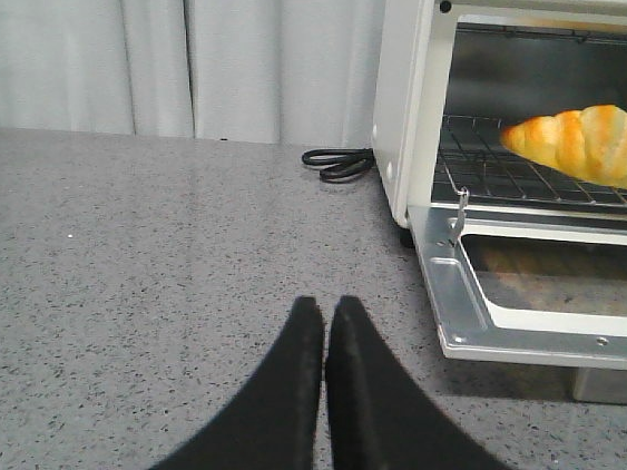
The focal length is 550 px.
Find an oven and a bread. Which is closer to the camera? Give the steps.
Oven: at (552, 268), depth ≈ 42.7 cm
Bread: at (607, 146), depth ≈ 36.9 cm
Depths: 36.9 < 42.7
Answer: bread
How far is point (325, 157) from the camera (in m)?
0.627
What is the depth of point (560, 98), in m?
0.572
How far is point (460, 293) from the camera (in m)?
0.318
